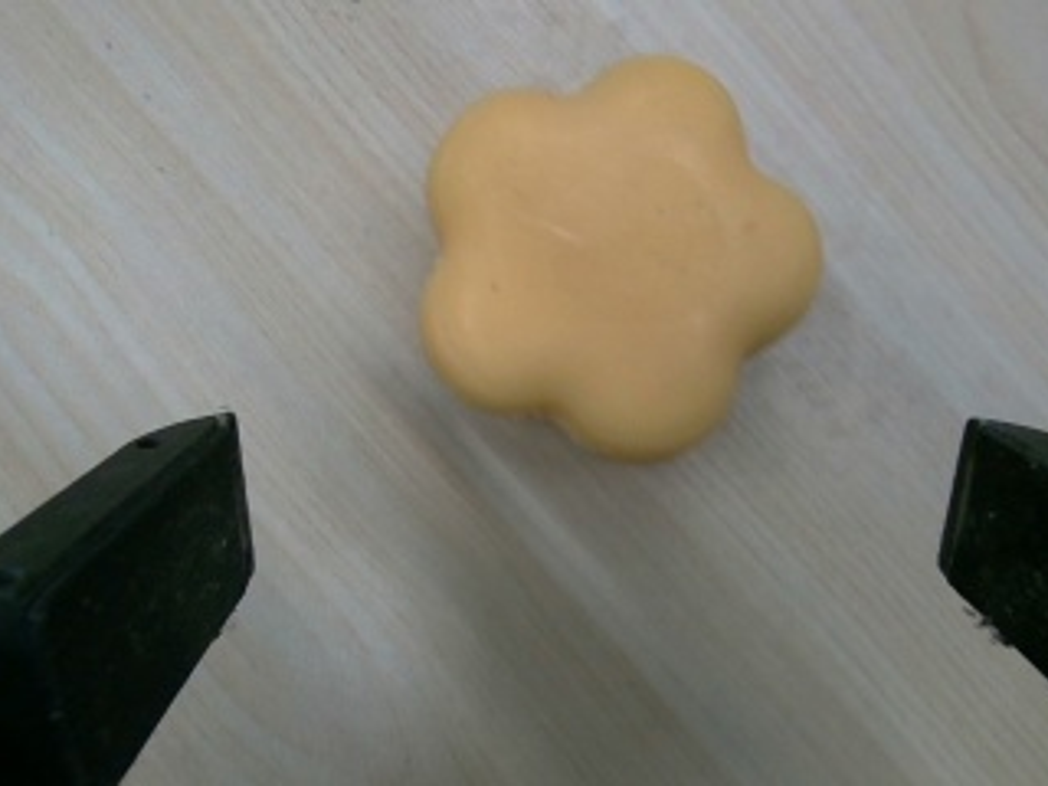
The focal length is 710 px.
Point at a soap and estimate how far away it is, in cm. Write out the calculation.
Pixel: (620, 253)
Edges: (485, 403), (725, 96)
Size in pixels = sqrt((725 - 485)^2 + (403 - 96)^2) = 390 px
Real size: about 6.2 cm
Depth = focal length * real size / size in pixels = 710 * 6.2 / 390 = 11.3 cm
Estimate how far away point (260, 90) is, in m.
0.142
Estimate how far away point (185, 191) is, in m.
0.141
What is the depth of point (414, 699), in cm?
13.8
